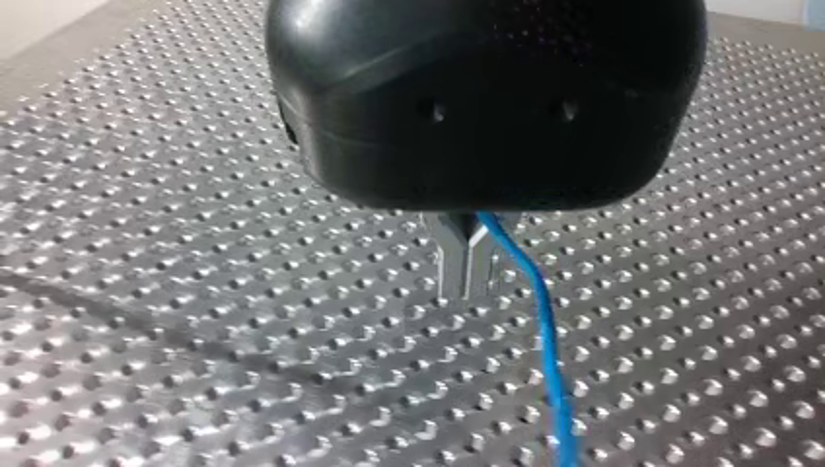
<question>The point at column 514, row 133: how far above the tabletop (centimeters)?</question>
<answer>18.2</answer>
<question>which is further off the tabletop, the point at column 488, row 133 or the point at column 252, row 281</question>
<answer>point at column 488, row 133</answer>
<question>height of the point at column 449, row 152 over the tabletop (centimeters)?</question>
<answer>17.8</answer>
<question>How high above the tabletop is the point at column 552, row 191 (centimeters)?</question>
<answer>17.2</answer>
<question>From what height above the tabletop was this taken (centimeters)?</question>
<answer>22.7</answer>
